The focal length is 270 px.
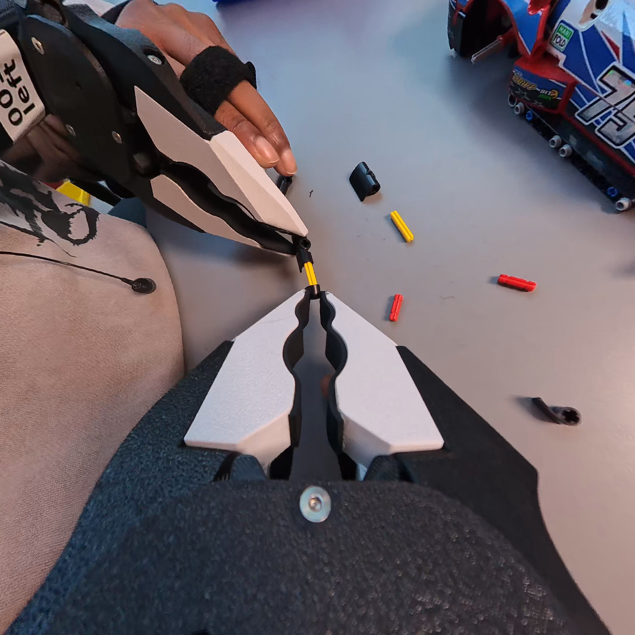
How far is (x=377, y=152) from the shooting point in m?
0.190

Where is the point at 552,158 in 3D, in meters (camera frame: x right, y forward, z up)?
(0.128, 0.145, 0.086)

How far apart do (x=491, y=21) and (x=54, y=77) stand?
0.259m

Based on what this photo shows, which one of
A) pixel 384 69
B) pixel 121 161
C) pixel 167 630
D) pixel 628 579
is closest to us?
pixel 167 630

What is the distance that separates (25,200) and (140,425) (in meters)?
0.271

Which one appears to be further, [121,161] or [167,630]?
[121,161]

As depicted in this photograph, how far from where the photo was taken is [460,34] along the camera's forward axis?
0.569 ft

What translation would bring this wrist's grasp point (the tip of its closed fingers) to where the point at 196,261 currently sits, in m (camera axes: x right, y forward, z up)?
(-0.103, 0.075, 0.034)

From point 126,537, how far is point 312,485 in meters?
0.033

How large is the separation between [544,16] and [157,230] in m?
0.303

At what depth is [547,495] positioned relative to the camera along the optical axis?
10.8cm

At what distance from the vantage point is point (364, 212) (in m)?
0.180

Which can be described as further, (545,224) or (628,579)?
(545,224)

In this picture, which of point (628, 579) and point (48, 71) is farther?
point (48, 71)

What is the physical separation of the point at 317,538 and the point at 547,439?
12.0 cm

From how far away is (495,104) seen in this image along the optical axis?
0.167 meters

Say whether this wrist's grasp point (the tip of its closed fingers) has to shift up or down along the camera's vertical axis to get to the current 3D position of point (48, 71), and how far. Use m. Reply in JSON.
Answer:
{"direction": "up", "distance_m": 0.110}

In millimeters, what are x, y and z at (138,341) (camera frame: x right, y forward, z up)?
(-122, 183, -17)

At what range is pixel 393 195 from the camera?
0.576ft

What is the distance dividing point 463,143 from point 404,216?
0.193ft

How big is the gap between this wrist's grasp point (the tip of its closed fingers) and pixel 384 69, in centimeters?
19.8

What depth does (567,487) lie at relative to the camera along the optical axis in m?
0.107

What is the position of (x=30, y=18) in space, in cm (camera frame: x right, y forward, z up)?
(-12.7, 11.8, 13.3)

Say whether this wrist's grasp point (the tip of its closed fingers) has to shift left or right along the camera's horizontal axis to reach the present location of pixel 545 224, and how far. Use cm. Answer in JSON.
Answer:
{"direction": "right", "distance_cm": 11.8}

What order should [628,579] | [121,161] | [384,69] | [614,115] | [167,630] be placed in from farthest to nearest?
1. [384,69]
2. [121,161]
3. [614,115]
4. [628,579]
5. [167,630]

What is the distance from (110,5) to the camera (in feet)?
0.624

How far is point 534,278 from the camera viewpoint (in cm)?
13.2
